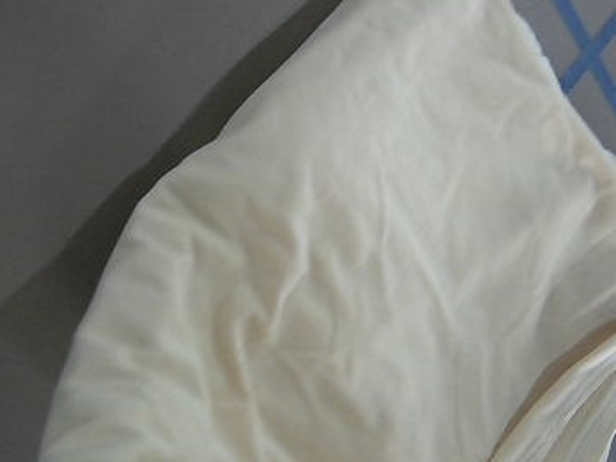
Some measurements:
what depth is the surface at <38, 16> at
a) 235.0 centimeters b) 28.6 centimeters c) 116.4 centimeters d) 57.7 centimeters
b)
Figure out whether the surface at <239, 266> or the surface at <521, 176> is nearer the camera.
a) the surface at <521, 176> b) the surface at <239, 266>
b)
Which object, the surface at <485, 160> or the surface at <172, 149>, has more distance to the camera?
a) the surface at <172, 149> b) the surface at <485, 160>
b)
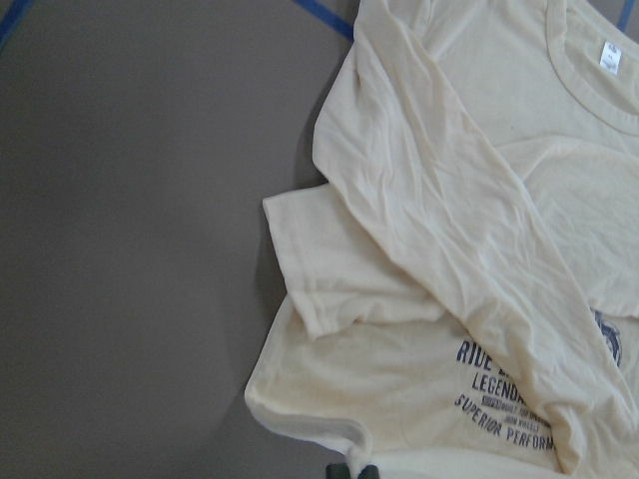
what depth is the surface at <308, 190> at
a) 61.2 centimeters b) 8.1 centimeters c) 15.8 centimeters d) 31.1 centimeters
d)
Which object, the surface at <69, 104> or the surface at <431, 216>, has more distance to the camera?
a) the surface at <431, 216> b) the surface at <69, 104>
a)
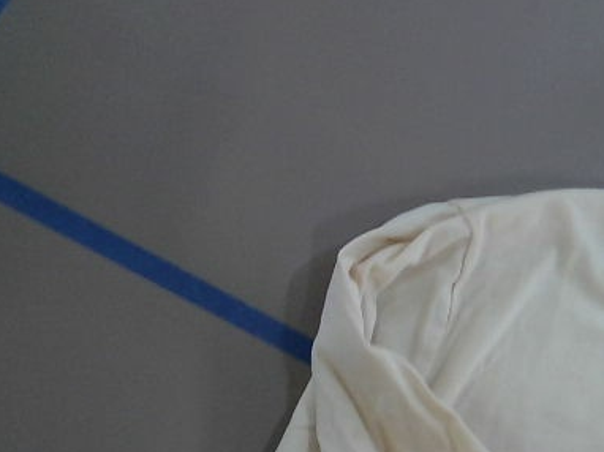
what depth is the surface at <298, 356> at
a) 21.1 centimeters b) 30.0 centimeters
b)
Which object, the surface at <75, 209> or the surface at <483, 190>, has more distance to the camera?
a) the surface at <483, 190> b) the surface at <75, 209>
a)
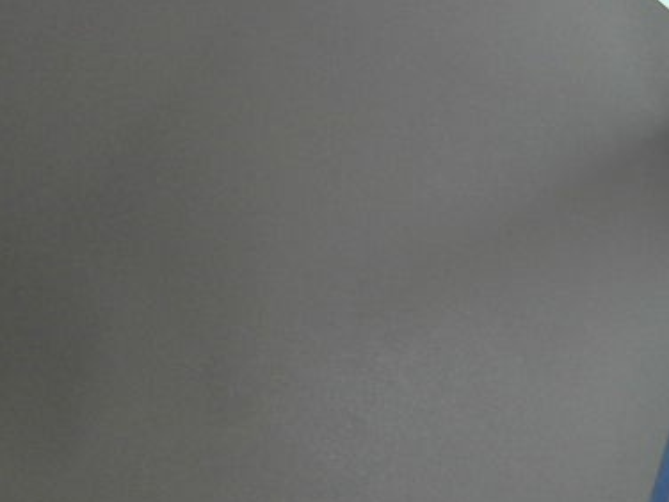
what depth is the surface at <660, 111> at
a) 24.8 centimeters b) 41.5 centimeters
b)
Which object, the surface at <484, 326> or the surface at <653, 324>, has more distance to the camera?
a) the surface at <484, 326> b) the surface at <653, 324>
b)
